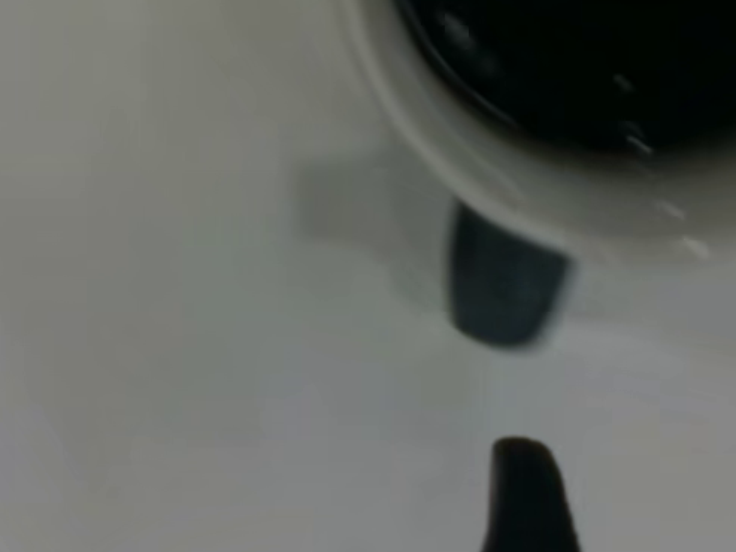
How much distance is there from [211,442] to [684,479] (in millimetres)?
148

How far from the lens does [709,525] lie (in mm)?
284

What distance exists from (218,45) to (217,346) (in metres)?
0.092

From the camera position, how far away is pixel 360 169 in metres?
0.241

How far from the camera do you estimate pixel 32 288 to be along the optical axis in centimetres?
27.5

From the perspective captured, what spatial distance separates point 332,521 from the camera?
30.7 cm

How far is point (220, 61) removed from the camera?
232 mm

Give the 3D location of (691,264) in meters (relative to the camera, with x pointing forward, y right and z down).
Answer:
(0.240, 0.085, -0.003)

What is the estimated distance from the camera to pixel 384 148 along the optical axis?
23.7cm

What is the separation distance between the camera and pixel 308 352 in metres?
0.273

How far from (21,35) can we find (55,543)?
0.185m

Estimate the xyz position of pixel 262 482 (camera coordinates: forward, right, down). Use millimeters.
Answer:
(302, -35, 69)

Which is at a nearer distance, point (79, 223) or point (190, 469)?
point (79, 223)

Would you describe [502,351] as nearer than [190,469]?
Yes

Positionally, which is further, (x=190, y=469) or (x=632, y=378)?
(x=190, y=469)

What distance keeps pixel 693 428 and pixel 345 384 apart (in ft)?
0.339

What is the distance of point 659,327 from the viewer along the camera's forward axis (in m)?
0.251

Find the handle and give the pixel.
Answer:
(505, 288)
